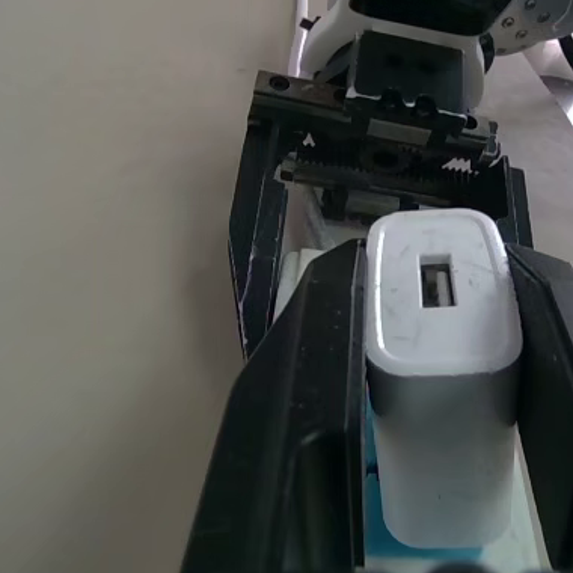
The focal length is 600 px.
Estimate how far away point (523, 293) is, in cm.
8.5
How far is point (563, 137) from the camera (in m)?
0.298
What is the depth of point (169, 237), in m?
0.207
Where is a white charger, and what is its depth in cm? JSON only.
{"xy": [441, 376], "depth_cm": 7.7}
